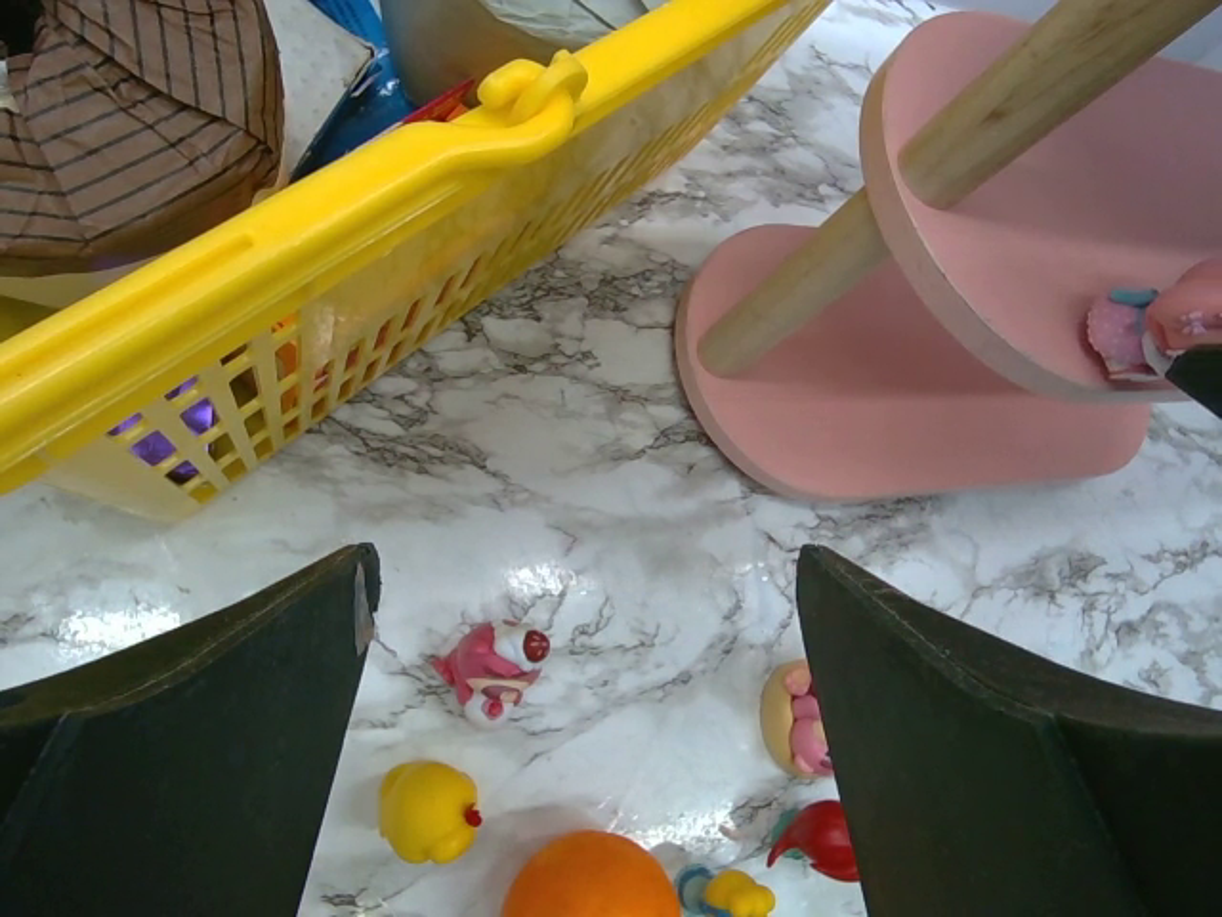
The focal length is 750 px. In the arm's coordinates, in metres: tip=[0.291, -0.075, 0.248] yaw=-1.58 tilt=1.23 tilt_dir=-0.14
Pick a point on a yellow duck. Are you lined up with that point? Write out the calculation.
Yellow duck: at (430, 820)
Where the gripper would land if it went straight down: (426, 658)
Error right in the picture ≈ 0.000 m
Error up in the picture ≈ -0.065 m
Picture right, in the arm's axes = (cos(yaw), sin(yaw)) = (cos(-1.58), sin(-1.58)) = (-0.009, -1.000)
Picture up, in the arm's axes = (-sin(yaw), cos(yaw)) = (1.000, -0.009)
Move = error right · picture right + error up · picture up = 0.000 · (-0.009, -1.000) + (-0.065) · (1.000, -0.009) = (-0.065, 0.001) m
New position = tip + move = (0.291, -0.075) + (-0.065, 0.001) = (0.226, -0.074) m
Length of the move = √((-0.065)² + 0.001²) = 0.065 m
Lined up (within 0.02 m)? 0.065 ≥ 0.02, so no
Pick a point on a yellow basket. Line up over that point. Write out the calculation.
Yellow basket: at (273, 316)
Where the gripper would land if it went straight down: (426, 658)
Error right in the picture ≈ -0.063 m
Error up in the picture ≈ 0.046 m
Picture right, in the arm's axes = (cos(yaw), sin(yaw)) = (cos(-1.58), sin(-1.58)) = (-0.009, -1.000)
Picture up, in the arm's axes = (-sin(yaw), cos(yaw)) = (1.000, -0.009)
Move = error right · picture right + error up · picture up = -0.063 · (-0.009, -1.000) + 0.046 · (1.000, -0.009) = (0.047, 0.063) m
New position = tip + move = (0.291, -0.075) + (0.047, 0.063) = (0.338, -0.012) m
Length of the move = √(0.047² + 0.063²) = 0.079 m
Already lined up (within 0.02 m)? 0.079 ≥ 0.02, so no
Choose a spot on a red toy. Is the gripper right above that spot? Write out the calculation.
Red toy: at (816, 831)
Where the gripper would land if it went straight down: (426, 658)
Error right in the picture ≈ 0.188 m
Error up in the picture ≈ -0.079 m
Picture right, in the arm's axes = (cos(yaw), sin(yaw)) = (cos(-1.58), sin(-1.58)) = (-0.009, -1.000)
Picture up, in the arm's axes = (-sin(yaw), cos(yaw)) = (1.000, -0.009)
Move = error right · picture right + error up · picture up = 0.188 · (-0.009, -1.000) + (-0.079) · (1.000, -0.009) = (-0.081, -0.187) m
New position = tip + move = (0.291, -0.075) + (-0.081, -0.187) = (0.210, -0.262) m
Length of the move = √((-0.081)² + (-0.187)²) = 0.204 m
Lined up (within 0.02 m)? 0.204 ≥ 0.02, so no
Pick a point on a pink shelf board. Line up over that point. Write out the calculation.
Pink shelf board: at (1110, 205)
Where the gripper would land if it went straight down: (426, 658)
Error right in the picture ≈ 0.247 m
Error up in the picture ≈ 0.180 m
Picture right, in the arm's axes = (cos(yaw), sin(yaw)) = (cos(-1.58), sin(-1.58)) = (-0.009, -1.000)
Picture up, in the arm's axes = (-sin(yaw), cos(yaw)) = (1.000, -0.009)
Move = error right · picture right + error up · picture up = 0.247 · (-0.009, -1.000) + 0.180 · (1.000, -0.009) = (0.178, -0.249) m
New position = tip + move = (0.291, -0.075) + (0.178, -0.249) = (0.469, -0.324) m
Length of the move = √(0.178² + (-0.249)²) = 0.306 m
Already lined up (within 0.02 m)? 0.306 ≥ 0.02, so no
